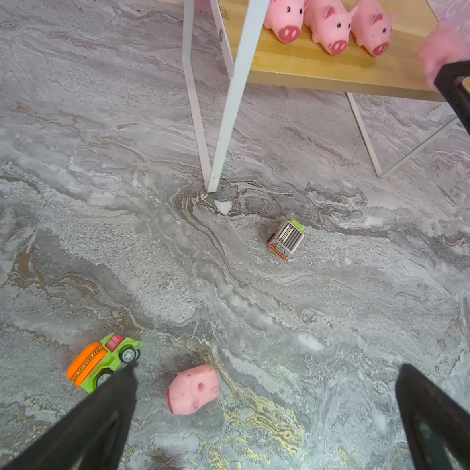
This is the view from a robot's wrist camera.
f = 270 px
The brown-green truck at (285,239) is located 8 inches from the end effector's fingertips.
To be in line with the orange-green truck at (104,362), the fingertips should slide 5 inches left.
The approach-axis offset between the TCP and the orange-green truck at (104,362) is 3 inches.
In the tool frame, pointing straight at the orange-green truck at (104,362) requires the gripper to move down.
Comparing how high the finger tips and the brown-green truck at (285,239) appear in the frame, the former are lower.
